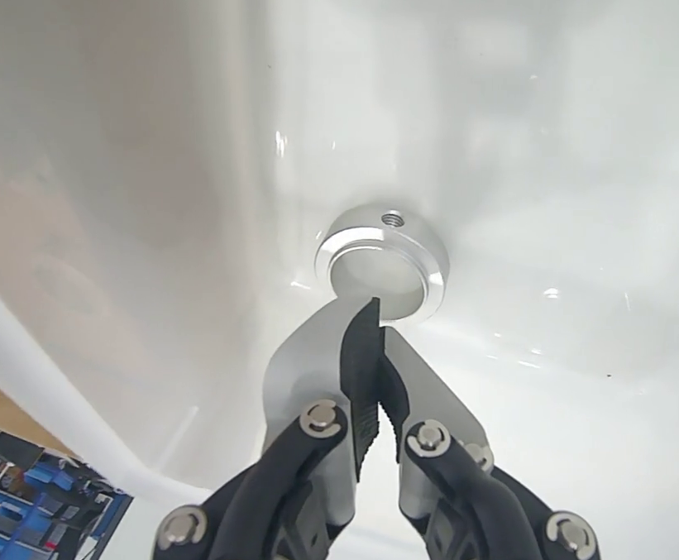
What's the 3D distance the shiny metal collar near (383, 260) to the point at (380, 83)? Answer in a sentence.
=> The distance separating the shiny metal collar near (383, 260) and the point at (380, 83) is roughly 53 millimetres.
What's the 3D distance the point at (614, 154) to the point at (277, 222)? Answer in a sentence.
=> The distance separating the point at (614, 154) and the point at (277, 222) is roughly 116 millimetres.
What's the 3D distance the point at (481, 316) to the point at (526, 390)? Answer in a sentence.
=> The distance separating the point at (481, 316) and the point at (526, 390) is roughly 56 millimetres.
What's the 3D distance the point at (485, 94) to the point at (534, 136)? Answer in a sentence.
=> The distance separating the point at (485, 94) and the point at (534, 136) is roughly 18 millimetres.
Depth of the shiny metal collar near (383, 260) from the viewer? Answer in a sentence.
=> In camera coordinates, the shiny metal collar near (383, 260) has a depth of 140 millimetres.
